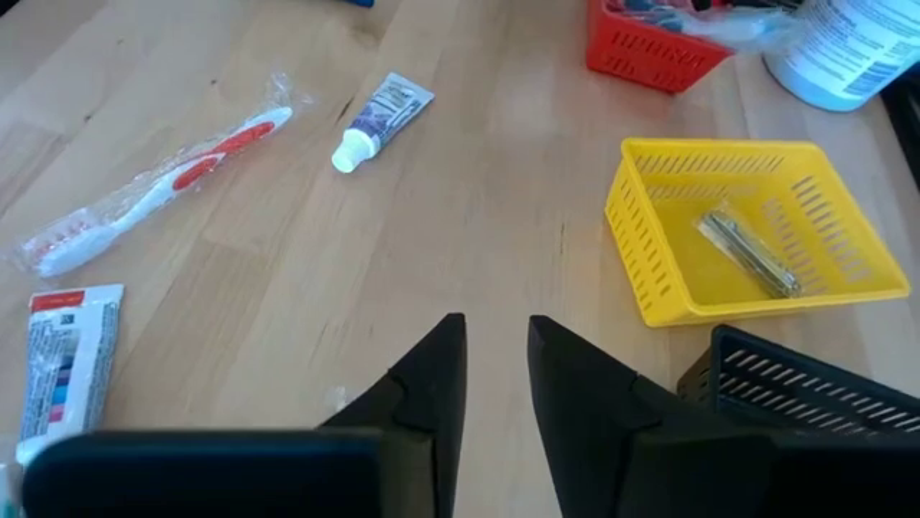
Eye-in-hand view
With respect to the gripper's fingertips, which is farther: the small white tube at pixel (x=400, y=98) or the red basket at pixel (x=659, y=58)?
red basket
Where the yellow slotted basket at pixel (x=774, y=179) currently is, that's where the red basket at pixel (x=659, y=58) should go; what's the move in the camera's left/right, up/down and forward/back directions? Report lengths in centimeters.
right 6.2; down 10.5; back 4.5
